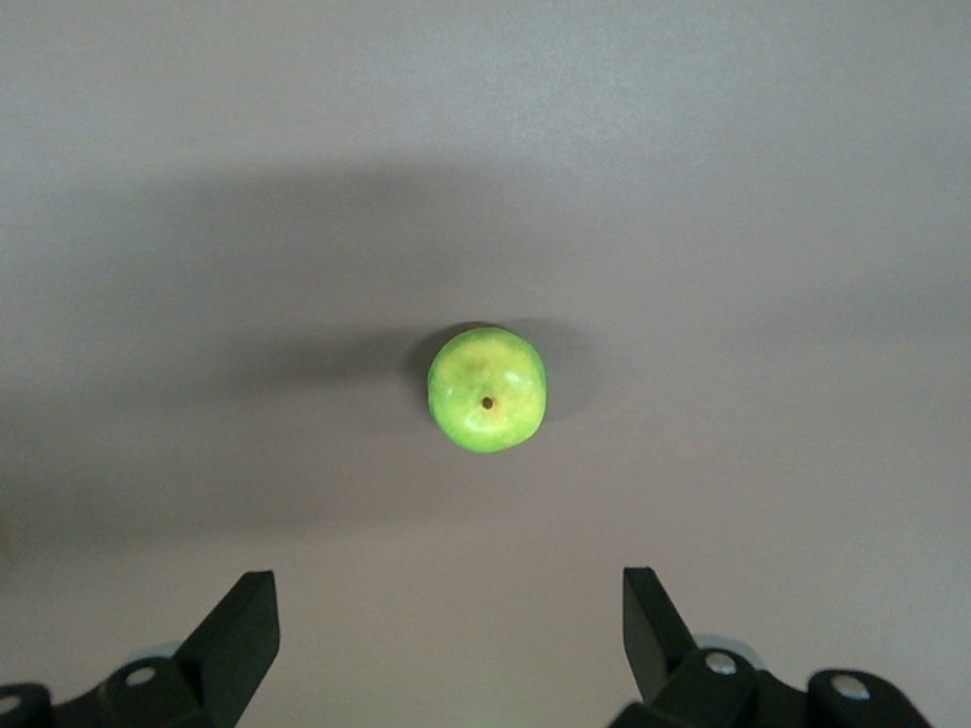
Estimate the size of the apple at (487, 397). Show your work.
True size ≈ 8.2 cm
Edge pixels: (487, 326), (487, 452)
Size in the image = 452 - 326 = 126 px
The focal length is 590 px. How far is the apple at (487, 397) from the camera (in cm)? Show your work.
Distance from the camera = focal length · true size / size in the image = 590 · 8.2 / 126 = 38.4 cm
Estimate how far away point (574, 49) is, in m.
0.357
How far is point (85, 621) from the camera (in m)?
0.500
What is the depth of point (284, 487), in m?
0.460
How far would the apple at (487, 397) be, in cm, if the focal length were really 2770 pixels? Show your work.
Distance from the camera = focal length · true size / size in the image = 2770 · 8.2 / 126 = 180.3 cm
